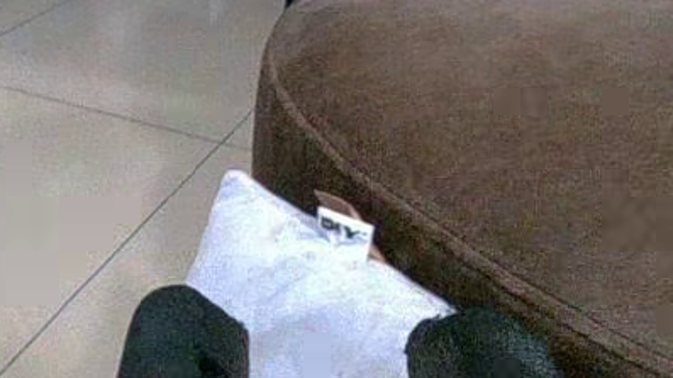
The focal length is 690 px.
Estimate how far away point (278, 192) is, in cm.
38.5
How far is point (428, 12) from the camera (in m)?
0.38
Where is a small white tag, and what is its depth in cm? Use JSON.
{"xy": [346, 231], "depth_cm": 27.8}
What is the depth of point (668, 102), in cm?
28.3
